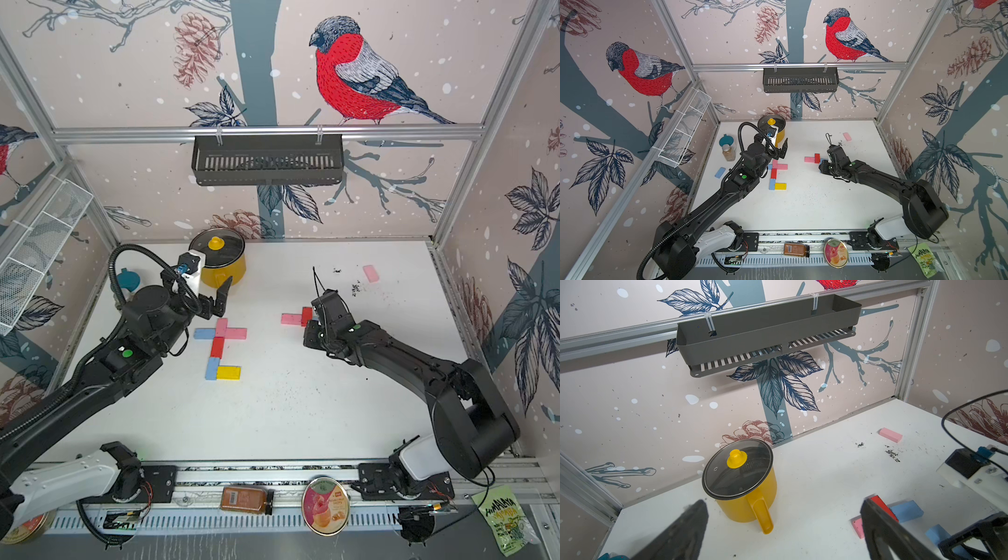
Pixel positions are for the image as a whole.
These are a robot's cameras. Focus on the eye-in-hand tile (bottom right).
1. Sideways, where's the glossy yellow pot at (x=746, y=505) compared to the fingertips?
left 7.8 centimeters
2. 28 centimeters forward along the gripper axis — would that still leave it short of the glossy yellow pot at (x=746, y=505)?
no
